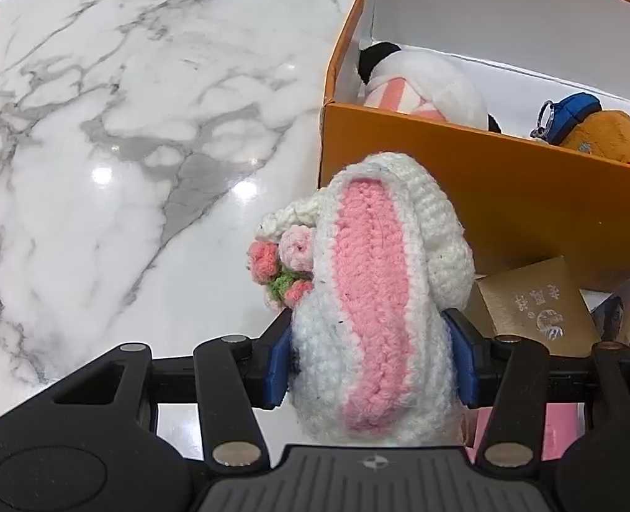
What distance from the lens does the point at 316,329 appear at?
0.369 feet

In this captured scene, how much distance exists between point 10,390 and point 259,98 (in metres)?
0.274

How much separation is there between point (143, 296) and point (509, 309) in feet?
0.667

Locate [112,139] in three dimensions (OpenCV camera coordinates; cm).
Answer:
(-15.6, -8.4, 32.2)

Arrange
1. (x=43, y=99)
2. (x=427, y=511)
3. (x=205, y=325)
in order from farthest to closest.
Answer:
(x=43, y=99) → (x=205, y=325) → (x=427, y=511)

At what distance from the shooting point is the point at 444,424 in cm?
10.8

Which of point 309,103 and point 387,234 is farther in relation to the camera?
point 309,103

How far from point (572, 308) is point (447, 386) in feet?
0.475

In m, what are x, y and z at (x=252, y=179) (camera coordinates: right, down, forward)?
(-0.042, -0.050, 0.304)

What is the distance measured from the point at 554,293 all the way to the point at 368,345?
156 mm

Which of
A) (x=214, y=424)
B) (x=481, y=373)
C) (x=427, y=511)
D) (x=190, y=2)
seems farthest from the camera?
(x=190, y=2)

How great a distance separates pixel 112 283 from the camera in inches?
10.47

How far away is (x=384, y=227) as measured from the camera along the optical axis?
0.113 meters

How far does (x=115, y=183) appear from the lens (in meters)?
0.302

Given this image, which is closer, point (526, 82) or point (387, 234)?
point (387, 234)

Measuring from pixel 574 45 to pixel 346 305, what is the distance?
1.153 ft

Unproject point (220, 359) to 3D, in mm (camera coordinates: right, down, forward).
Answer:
(-21, 23, 99)

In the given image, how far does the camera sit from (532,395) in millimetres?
75

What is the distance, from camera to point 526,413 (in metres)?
0.069

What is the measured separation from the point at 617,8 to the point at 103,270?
42.6 cm

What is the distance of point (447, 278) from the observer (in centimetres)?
12.4

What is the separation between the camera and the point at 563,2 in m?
0.286

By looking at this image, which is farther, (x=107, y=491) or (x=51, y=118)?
(x=51, y=118)
